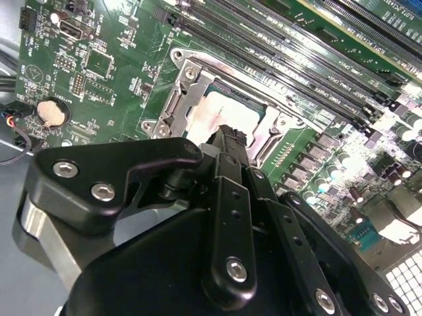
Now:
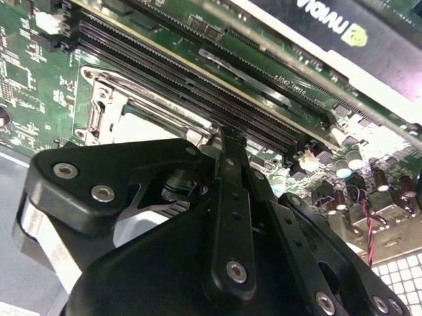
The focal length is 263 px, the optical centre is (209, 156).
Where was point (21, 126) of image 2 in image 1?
[79, 124]
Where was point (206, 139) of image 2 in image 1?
[283, 115]
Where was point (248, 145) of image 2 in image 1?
[317, 120]
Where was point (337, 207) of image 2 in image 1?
[403, 175]
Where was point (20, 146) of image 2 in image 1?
hidden
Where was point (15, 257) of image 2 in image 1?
hidden
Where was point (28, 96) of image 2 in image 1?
[101, 87]
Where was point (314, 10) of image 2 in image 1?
out of view
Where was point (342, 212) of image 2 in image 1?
[403, 185]
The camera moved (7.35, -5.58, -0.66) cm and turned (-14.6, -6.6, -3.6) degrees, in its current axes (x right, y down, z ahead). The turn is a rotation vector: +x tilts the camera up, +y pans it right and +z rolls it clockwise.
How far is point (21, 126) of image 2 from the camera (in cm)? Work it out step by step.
Same point in image 1: (79, 124)
Lens distortion: small
With the camera's turn undone = (79, 124) rotated by (14.6, 6.6, 3.6) degrees = (112, 48)
Disparity in x = 112 − 21 = 91 px
Pixels from centre = 112 − 209 = -97 px
Depth = (focal length × move right − pixels from centre × move ahead) / disparity = (263 × 7.35 − (-97) × (-0.66)) / 91 = (1933.05 − 64.02) / 91 = 1869.03 / 91 = 20.5 cm
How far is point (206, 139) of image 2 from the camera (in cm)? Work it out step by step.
Same point in image 1: (283, 115)
Lens distortion: small
With the camera's turn undone = (283, 115) rotated by (14.6, 6.6, 3.6) degrees = (329, 45)
Disparity in x = 329 − 206 = 123 px
Pixels from centre = 329 − 209 = 120 px
Depth = (focal length × move right − pixels from centre × move ahead) / disparity = (263 × 7.35 − 120 × (-0.66)) / 123 = (1933.05 − (-79.2)) / 123 = 2012.25 / 123 = 16.4 cm
